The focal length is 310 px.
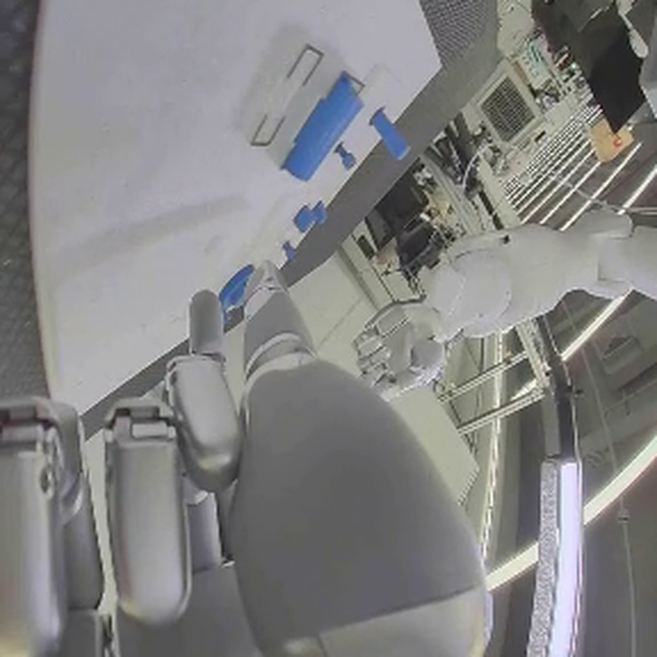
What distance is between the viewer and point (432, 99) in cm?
40.1

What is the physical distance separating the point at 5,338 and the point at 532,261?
543 mm

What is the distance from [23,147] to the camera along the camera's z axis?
0.067m

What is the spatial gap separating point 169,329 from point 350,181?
30.1 centimetres

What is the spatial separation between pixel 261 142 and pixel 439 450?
4.798 ft

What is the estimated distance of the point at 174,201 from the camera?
165mm

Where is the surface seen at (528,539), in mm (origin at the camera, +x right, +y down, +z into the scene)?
(1639, 1243, 1956)

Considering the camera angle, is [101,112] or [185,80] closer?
[101,112]

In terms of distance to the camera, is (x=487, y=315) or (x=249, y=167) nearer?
(x=249, y=167)

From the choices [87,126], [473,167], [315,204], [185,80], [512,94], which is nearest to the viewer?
[87,126]

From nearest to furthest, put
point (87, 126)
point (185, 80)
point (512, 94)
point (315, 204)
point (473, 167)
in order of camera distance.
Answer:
point (87, 126)
point (185, 80)
point (315, 204)
point (473, 167)
point (512, 94)

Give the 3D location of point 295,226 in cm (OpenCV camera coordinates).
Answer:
(-4.0, -10.5, 39.1)

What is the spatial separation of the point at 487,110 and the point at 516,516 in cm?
268.4

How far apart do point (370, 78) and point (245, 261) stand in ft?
0.680

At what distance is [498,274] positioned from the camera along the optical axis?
1.252 feet

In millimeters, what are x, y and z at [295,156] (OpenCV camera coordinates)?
(-19, -90, 192)

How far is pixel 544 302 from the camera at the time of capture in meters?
0.388

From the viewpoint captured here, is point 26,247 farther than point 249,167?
No

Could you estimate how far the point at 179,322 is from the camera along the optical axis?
0.334 metres

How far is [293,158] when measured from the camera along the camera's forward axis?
19.3cm

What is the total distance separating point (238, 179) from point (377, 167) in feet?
1.140

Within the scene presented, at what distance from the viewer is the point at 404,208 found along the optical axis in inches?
83.58

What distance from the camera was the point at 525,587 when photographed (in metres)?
1.754
